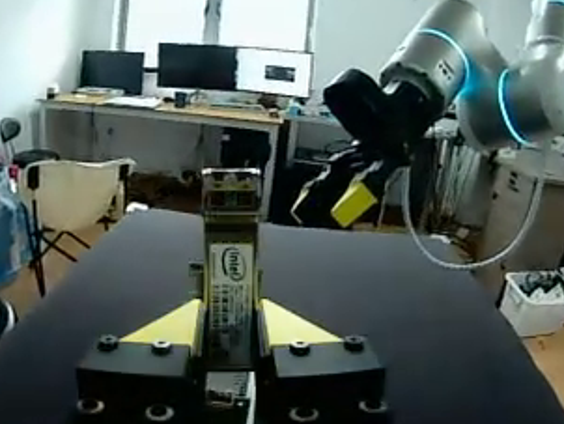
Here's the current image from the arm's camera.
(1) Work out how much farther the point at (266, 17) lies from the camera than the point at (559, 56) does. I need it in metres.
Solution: 2.53
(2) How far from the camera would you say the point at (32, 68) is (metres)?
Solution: 2.29
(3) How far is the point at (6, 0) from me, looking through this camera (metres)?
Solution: 1.81
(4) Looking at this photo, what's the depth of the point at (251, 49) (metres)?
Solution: 2.71
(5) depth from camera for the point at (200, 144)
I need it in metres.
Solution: 3.09
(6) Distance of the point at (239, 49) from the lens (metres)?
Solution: 2.72
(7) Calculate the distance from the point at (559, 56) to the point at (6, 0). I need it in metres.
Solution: 2.82
